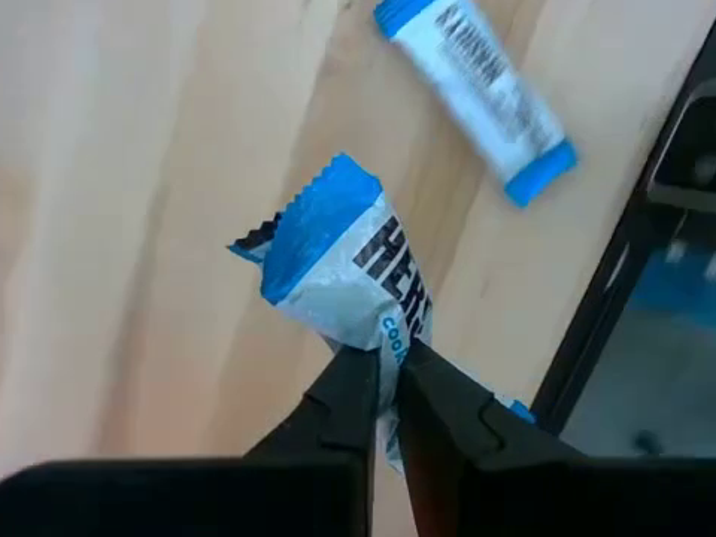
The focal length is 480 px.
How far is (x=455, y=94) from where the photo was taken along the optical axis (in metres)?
0.181

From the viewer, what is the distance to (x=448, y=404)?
73 millimetres

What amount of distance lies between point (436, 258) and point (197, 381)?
117 mm

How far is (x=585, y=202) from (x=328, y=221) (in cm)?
15.8

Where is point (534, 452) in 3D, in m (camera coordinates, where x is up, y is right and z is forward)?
(-0.023, 0.022, 0.060)

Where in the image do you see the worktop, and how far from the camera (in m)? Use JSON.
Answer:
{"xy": [85, 224], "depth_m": 0.188}

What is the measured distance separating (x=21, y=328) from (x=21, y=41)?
11.3 centimetres

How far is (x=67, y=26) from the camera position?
0.561 feet

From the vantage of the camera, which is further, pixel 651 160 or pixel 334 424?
pixel 651 160

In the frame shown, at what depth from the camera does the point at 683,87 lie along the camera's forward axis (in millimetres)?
201

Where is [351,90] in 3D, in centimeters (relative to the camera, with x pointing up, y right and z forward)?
(6.9, -0.3, 18.8)

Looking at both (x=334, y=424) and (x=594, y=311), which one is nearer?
(x=334, y=424)

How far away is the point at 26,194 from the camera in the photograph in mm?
183

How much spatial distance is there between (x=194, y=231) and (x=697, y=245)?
0.200 m

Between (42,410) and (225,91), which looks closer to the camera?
(225,91)

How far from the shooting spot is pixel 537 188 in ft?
0.628

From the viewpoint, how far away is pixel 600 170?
0.207 meters

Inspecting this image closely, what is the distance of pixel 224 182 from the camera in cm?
19.1

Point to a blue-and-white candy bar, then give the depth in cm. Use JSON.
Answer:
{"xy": [345, 269], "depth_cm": 8.9}
